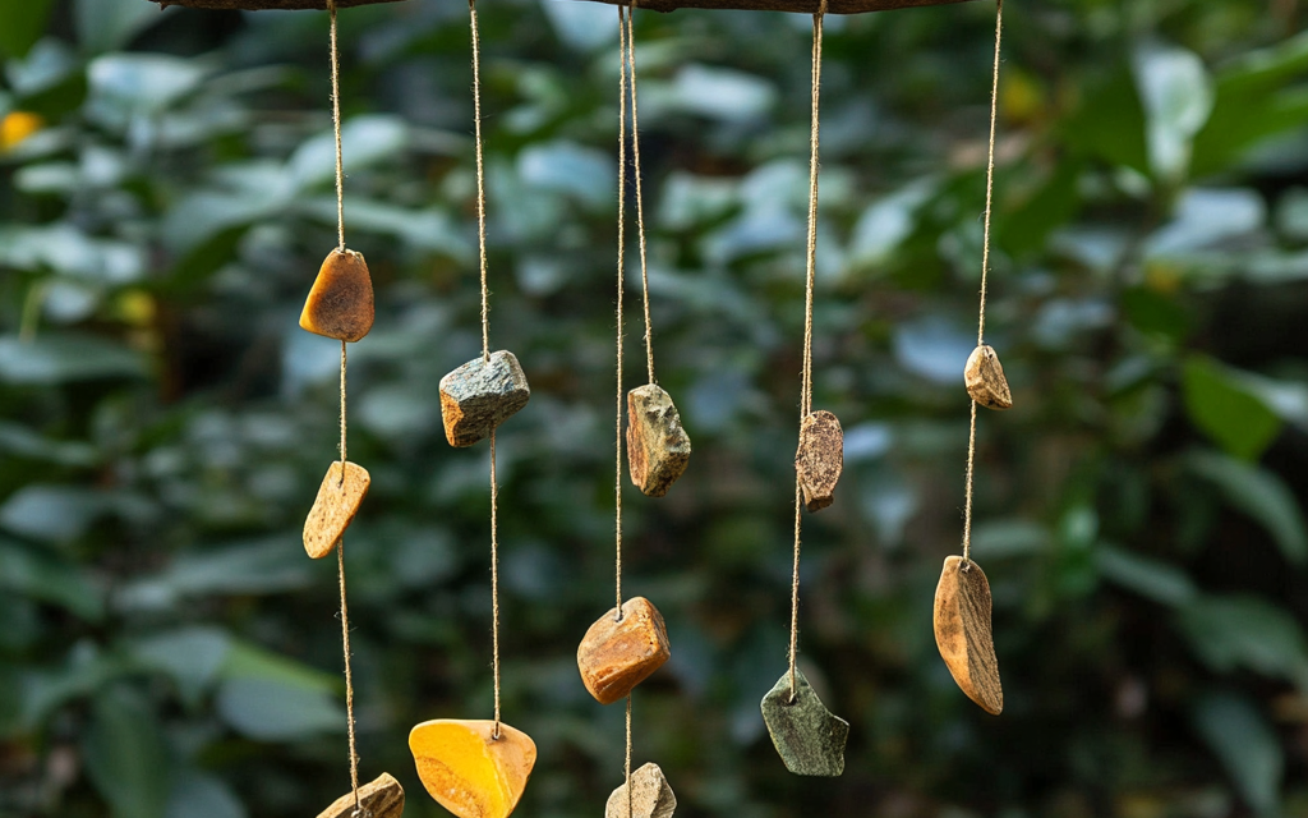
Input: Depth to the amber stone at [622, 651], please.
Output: roughly 621 mm
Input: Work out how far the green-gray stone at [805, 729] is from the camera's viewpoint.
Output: roughly 626 mm
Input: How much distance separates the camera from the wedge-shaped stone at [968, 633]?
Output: roughly 618 mm
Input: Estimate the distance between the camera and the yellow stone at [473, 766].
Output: roughly 624 mm
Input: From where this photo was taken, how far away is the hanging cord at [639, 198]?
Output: roughly 615 mm
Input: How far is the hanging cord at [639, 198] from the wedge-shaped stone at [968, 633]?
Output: roughly 206 mm
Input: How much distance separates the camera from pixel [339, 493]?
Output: roughly 617 mm
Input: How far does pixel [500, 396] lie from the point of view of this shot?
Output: roughly 614 mm
